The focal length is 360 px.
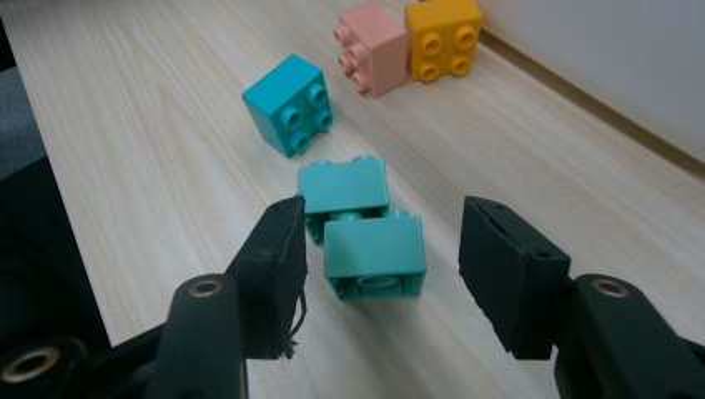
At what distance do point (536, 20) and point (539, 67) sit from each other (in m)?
0.032

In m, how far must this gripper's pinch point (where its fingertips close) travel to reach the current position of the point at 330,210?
0.016

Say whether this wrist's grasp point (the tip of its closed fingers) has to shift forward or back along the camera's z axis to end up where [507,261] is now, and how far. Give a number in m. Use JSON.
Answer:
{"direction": "back", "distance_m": 0.038}

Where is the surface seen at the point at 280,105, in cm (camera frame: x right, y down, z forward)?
(-2.9, -3.8, 14.8)

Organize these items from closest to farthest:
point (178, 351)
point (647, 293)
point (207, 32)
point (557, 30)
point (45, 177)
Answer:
1. point (178, 351)
2. point (647, 293)
3. point (557, 30)
4. point (207, 32)
5. point (45, 177)

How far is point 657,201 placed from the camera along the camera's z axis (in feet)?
0.466

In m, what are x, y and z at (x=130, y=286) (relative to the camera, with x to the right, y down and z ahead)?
(-0.092, 0.037, 0.150)

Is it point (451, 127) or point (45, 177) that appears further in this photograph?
point (45, 177)

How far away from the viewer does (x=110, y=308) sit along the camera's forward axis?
0.146m

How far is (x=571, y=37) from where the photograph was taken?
14.8 centimetres

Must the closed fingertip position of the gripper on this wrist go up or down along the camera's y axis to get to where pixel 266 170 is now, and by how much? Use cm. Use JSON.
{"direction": "up", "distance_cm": 2.0}

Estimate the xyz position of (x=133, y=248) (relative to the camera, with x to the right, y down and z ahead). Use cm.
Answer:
(-9.6, 2.2, 15.8)

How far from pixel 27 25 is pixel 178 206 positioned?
0.211 meters

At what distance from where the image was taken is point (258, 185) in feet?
0.547

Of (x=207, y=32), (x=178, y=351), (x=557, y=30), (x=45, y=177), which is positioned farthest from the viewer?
(x=45, y=177)

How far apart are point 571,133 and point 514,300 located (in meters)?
0.121

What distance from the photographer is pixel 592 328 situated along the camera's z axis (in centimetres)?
5.7

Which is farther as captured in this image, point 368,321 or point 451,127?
point 451,127

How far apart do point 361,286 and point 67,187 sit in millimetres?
162

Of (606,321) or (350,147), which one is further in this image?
(350,147)

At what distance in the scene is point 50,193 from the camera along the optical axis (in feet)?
0.892

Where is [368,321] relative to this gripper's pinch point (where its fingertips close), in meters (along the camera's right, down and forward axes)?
(-0.003, 0.038, 0.020)

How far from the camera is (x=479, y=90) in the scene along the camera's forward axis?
17.9 cm

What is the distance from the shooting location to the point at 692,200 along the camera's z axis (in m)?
0.141

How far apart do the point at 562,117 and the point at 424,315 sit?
11.3 cm

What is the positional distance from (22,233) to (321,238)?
0.244 meters

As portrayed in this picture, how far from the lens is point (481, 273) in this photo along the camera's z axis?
3.36 inches
